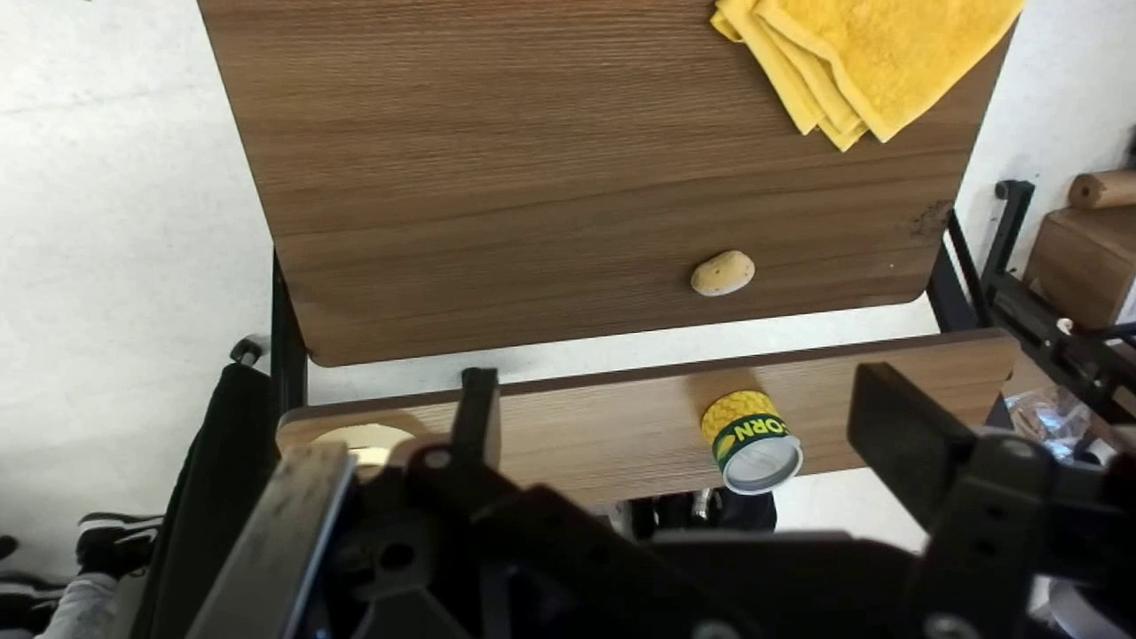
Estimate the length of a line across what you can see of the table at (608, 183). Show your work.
True size ~ 63.4 cm
Opposite edges: (256, 183), (959, 183)
Apparent size = 959 - 256 = 703 px
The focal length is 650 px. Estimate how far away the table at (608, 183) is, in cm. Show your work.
Distance from the camera = focal length * true size / apparent size = 650 * 63.4 / 703 = 58.6 cm
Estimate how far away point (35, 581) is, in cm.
171.7
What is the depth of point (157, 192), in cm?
121.6
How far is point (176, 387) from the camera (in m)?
1.456
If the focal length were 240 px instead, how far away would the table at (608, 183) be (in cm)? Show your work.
Distance from the camera = focal length * true size / apparent size = 240 * 63.4 / 703 = 21.6 cm
